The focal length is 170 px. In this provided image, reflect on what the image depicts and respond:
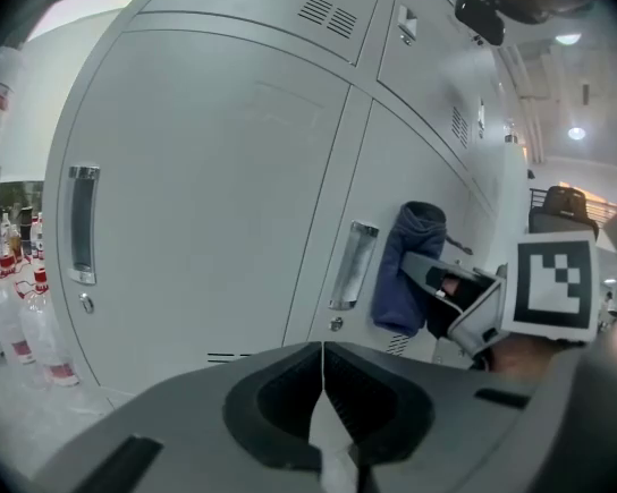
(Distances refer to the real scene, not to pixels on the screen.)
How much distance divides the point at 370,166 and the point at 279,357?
19.0 cm

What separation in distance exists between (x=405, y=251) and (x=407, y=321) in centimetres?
8.6

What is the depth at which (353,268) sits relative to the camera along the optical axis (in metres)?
0.19

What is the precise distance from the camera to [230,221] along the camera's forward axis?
137mm

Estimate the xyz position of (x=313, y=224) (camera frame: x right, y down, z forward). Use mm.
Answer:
(5, -21, 162)

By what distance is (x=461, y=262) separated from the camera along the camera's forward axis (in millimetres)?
301

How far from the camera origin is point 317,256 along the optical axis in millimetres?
171

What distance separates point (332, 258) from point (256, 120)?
0.485 feet

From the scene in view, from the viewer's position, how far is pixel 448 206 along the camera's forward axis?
9.38 inches

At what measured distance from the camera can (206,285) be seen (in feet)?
0.46

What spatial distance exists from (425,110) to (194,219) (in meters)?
0.32

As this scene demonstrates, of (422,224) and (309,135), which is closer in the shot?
(309,135)

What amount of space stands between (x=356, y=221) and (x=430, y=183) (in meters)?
0.15

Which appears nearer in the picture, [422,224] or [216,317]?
[216,317]

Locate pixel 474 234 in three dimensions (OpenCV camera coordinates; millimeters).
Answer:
(393, -35, 305)

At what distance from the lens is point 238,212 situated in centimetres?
13.7

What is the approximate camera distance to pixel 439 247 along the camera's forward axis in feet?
0.54

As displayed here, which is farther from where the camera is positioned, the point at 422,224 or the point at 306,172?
the point at 422,224

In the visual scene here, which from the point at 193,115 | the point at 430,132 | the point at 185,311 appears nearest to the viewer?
the point at 193,115

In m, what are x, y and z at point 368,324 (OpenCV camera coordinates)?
(0.086, 0.114, 0.224)

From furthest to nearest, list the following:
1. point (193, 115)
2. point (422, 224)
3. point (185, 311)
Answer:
point (422, 224) > point (185, 311) > point (193, 115)

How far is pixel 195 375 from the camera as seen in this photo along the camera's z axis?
0.185 ft

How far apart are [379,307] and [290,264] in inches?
5.03
